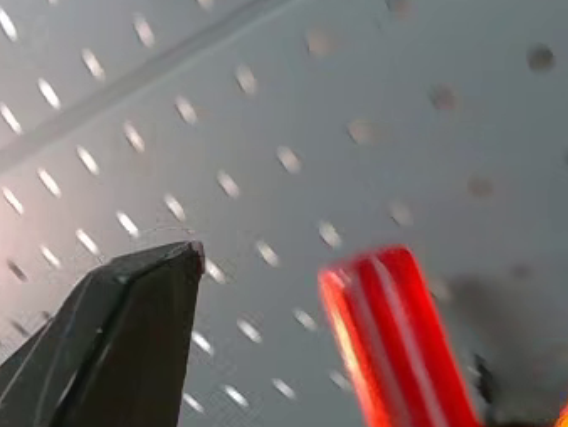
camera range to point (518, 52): 15 cm
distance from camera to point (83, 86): 22 cm
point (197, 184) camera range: 21 cm
